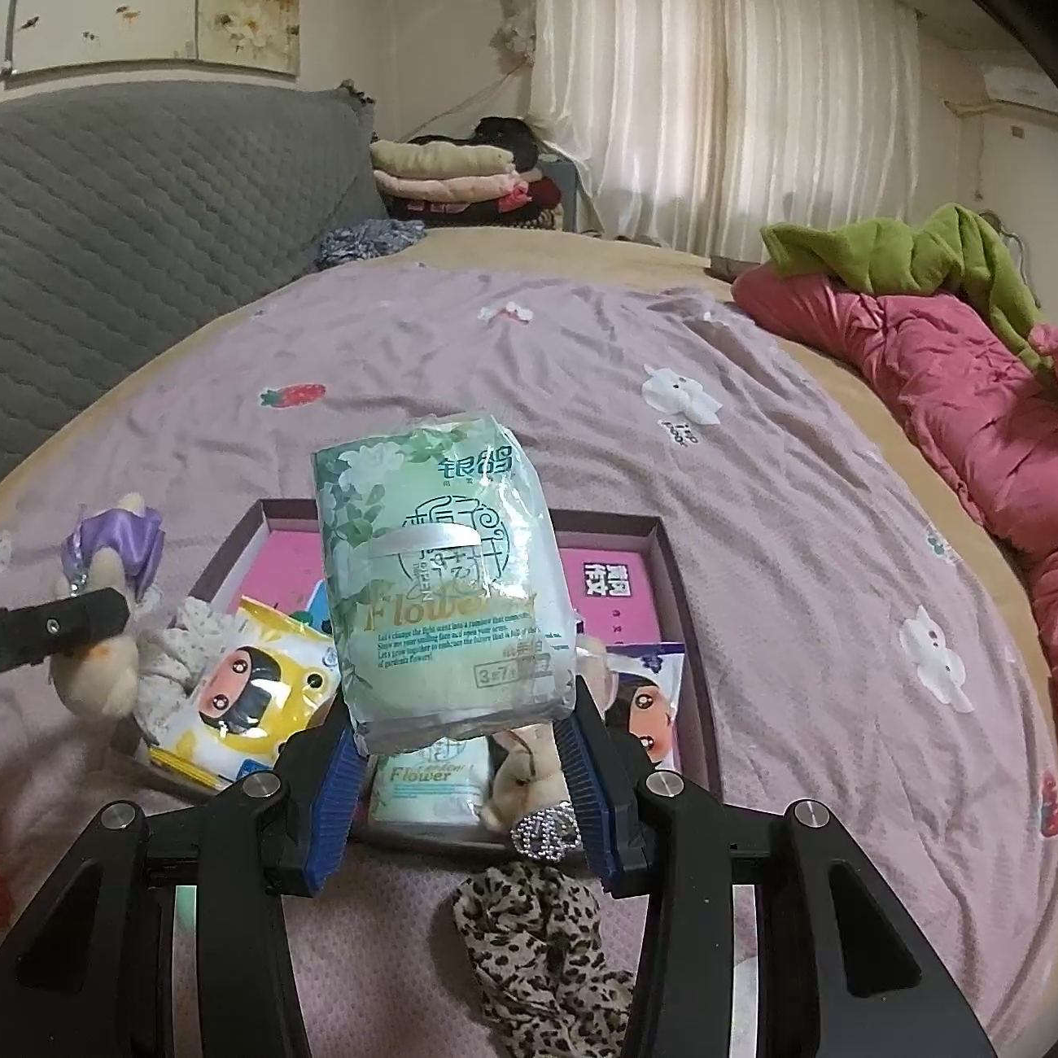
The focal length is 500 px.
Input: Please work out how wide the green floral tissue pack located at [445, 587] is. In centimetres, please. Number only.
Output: 5.1
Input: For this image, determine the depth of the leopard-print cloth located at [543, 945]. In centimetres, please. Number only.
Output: 14.8
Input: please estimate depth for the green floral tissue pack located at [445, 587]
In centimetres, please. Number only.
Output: 10.5
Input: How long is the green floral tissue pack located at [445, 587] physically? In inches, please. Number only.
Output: 2.8
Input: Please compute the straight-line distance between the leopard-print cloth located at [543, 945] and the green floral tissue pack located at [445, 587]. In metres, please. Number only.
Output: 0.151
